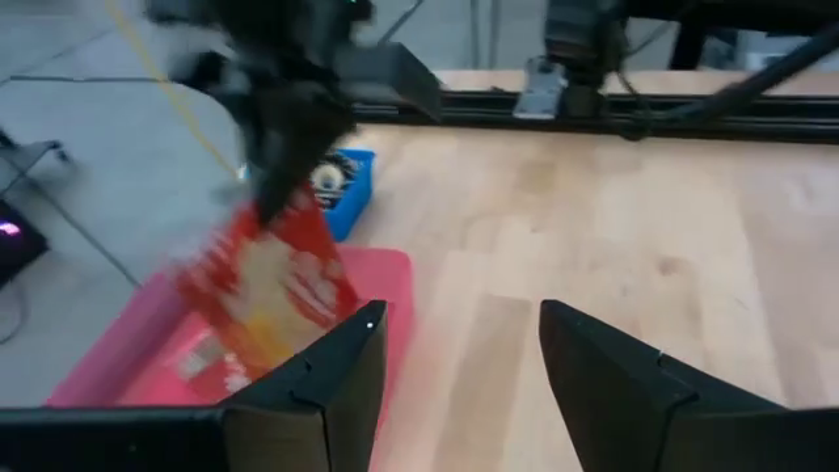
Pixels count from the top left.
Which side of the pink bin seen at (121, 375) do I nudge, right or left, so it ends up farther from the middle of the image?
right
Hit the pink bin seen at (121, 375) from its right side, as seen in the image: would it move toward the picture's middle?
no
